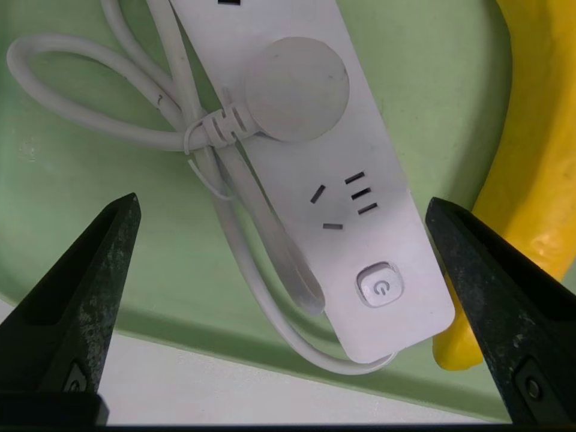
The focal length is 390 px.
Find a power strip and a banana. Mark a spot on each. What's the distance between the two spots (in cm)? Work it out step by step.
Power strip: pixel (333, 183), depth ≈ 13.9 cm
Banana: pixel (571, 116), depth ≈ 12.9 cm
Difference in the image plane ≈ 8.2 cm
Depth difference = 13.9 - 12.9 = 1.0 cm
Total distance = √(difference in the image plane² + depth difference²) = √(8.2² + 1.0²) = 8.3 cm
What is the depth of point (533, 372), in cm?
7.3
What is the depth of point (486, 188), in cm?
16.2
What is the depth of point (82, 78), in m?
0.158
